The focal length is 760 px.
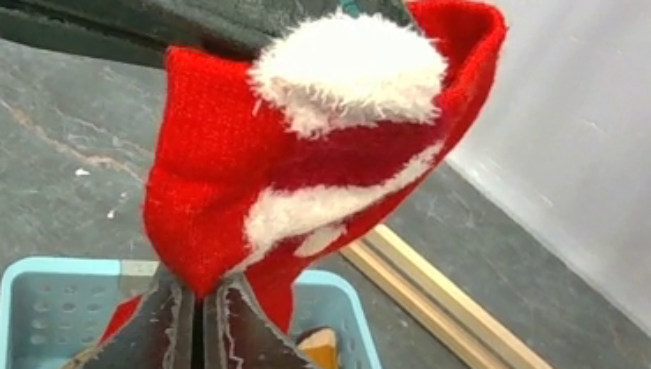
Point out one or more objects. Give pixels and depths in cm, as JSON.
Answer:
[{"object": "red sock", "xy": [297, 136], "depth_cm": 10.8}]

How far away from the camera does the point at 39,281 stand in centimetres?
40.4

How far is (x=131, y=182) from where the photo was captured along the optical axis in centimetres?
58.9

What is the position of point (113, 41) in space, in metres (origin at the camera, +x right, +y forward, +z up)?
(-0.038, 0.132, 0.026)

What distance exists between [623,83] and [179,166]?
0.610 m

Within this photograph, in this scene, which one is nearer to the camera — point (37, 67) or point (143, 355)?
point (143, 355)

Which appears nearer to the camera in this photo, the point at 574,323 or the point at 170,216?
the point at 170,216

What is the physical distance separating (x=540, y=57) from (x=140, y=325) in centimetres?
63.7

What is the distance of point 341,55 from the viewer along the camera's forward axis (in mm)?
103

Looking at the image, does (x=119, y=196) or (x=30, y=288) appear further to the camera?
(x=119, y=196)

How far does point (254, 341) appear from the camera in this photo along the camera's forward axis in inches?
3.84

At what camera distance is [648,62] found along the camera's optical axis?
638 millimetres

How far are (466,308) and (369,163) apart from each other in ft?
1.489

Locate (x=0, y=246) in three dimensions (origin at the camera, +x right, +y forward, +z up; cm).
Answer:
(-22.5, 50.2, -4.3)

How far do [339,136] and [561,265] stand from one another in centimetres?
62.3

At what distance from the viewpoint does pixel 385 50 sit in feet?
0.348

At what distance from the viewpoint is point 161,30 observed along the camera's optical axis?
122 millimetres

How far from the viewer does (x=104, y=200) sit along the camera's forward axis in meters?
0.565
